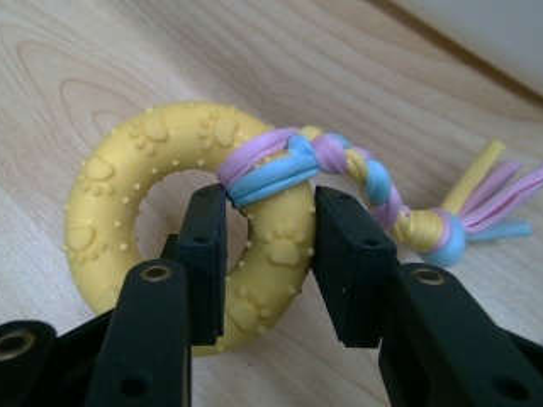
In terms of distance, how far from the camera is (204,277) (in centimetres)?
7.4

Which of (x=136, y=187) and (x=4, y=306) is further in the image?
(x=4, y=306)

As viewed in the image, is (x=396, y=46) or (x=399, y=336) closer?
(x=399, y=336)

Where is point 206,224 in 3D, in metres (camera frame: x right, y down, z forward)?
(-0.014, 0.005, 0.080)

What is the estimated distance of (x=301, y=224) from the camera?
0.313 ft

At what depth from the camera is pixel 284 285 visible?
94mm

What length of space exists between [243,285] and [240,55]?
103 mm

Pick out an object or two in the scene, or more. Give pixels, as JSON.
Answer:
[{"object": "yellow ring toy", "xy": [138, 189]}]

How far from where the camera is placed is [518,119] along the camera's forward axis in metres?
0.152

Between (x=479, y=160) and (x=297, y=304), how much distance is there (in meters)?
0.084

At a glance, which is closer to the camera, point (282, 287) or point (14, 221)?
point (282, 287)

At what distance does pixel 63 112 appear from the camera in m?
0.144

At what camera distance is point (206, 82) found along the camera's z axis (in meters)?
0.150

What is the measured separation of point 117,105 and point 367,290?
122mm

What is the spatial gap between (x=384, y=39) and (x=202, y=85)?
0.079 meters

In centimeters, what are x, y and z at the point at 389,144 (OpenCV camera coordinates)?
(4.5, -2.3, 14.7)

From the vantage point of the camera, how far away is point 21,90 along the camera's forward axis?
0.478ft

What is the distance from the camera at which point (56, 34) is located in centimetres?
15.4
